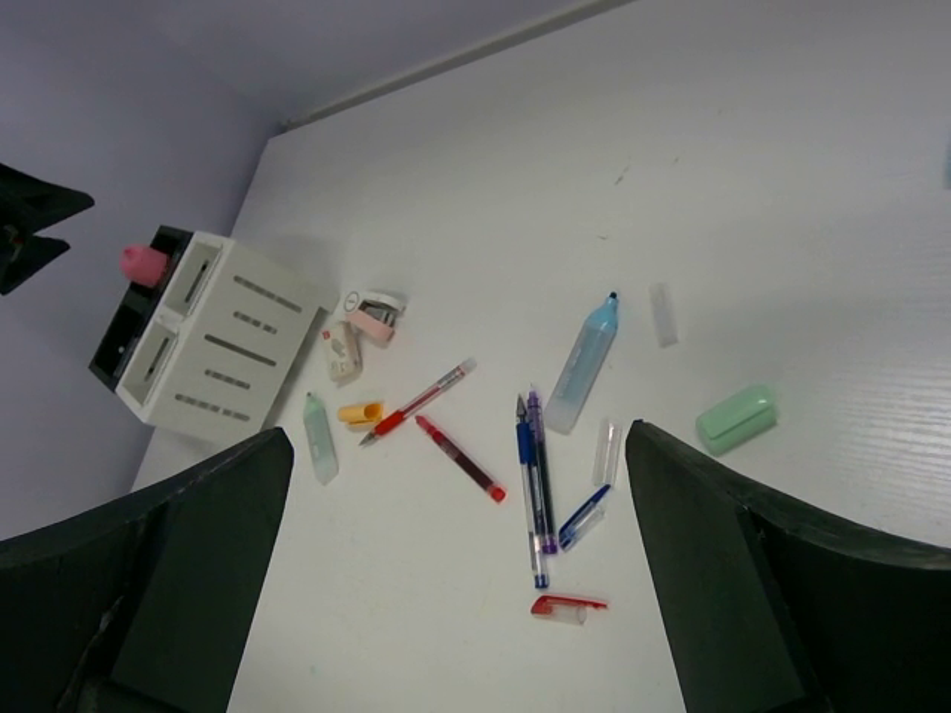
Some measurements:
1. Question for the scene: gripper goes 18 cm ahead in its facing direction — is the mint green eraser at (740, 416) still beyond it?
nope
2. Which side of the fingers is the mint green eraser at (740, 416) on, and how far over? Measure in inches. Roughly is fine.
6 in to the right
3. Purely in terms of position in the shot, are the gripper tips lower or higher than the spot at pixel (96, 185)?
lower
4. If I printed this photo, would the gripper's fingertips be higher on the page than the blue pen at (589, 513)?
yep
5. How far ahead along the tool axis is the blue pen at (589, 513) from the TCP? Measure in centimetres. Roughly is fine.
8 cm
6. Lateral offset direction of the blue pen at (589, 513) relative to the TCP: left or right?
right
